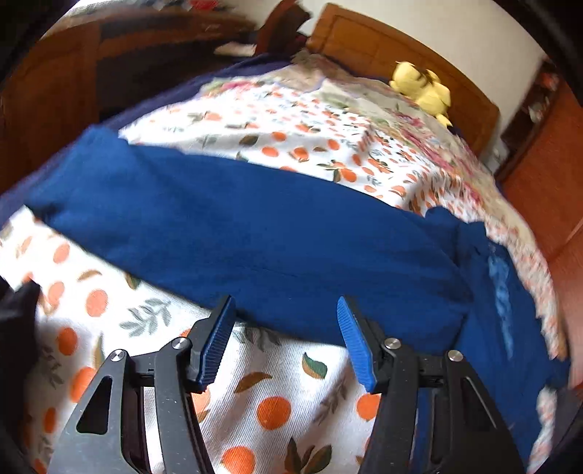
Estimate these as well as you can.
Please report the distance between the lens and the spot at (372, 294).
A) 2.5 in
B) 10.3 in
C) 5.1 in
C)
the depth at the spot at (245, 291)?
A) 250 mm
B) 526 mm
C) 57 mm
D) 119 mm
D)
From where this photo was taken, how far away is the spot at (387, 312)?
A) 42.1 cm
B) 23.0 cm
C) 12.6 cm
C)
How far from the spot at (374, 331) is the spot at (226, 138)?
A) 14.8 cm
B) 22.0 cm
B)
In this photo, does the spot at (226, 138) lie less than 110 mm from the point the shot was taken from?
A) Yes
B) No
B)
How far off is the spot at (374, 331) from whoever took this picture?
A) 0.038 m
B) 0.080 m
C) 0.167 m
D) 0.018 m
B)
